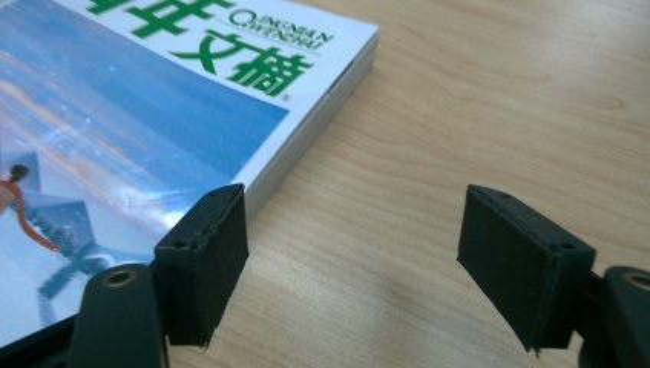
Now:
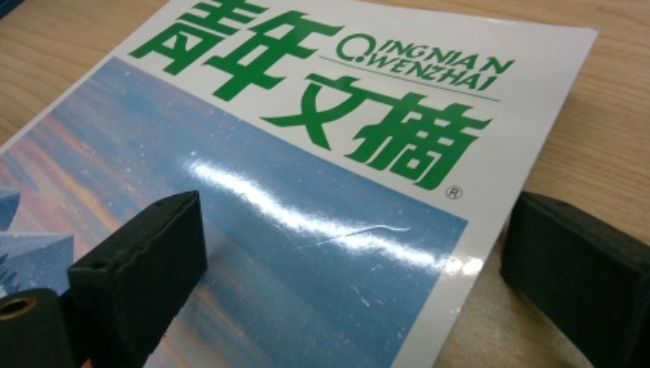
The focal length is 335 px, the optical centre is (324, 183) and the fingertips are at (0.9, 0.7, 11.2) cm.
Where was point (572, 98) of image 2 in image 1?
[375, 71]
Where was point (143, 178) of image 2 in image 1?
[66, 81]
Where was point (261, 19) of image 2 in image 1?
out of view
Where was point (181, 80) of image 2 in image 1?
[103, 19]
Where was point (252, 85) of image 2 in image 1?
[162, 30]
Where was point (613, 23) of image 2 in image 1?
[405, 34]
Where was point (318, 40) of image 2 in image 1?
[216, 9]
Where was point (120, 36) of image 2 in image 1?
out of view
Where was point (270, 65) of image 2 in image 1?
[178, 19]
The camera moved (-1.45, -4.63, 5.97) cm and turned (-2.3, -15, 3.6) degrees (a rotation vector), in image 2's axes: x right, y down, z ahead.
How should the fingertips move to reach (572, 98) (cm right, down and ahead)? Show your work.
In image 1: (375, 71)
Lens distortion: small
With the camera's turn undone = (375, 71) rotated by (2.3, 15, -3.6) degrees = (464, 40)
Parallax in x = 464 - 572 = -108 px
Pixels from centre = 464 - 324 = 140 px
Depth = (focal length × move right - pixels from centre × move ahead) / parallax = (335 × (-1.45) - 140 × 5.97) / (-108) = (-485.75 - 835.8) / (-108) = -1321.55 / (-108) = 12.2 cm
Right of the camera ≈ 9.2 cm
Down from the camera ≈ -3.1 cm
Offset = (right, down, depth) - fingertips = (9.2, -3.1, 12.2) - (0.9, 0.7, 11.2) = (8.3, -3.8, 1.0) cm
Is that point where the fingertips would close? no
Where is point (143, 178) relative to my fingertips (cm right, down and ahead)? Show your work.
In image 1: (66, 81)
Lens distortion: small
With the camera's turn undone = (66, 81) rotated by (2.3, 15, -3.6) degrees = (177, 94)
Parallax in y = 94 - 178 = -84 px
Pixels from centre = 94 - 183 = -89 px
Depth = (focal length × move down - pixels from centre × move ahead) / parallax = (335 × (-4.63) - (-89) × 5.97) / (-84) = (-1551.05 - (-531.33)) / (-84) = -1019.72 / (-84) = 12.1 cm
Right of the camera = (x - centre x) × depth / focal length = (143 - 324) × 12.1 / 335 = -6.5 cm
Down from the camera = (y - centre y) × depth / focal length = (178 - 183) × 12.1 / 335 = -0.2 cm
Offset = (right, down, depth) - fingertips = (-6.5, -0.2, 12.1) - (0.9, 0.7, 11.2) = (-7.4, -0.9, 0.9) cm
Is that point where the fingertips would close? no
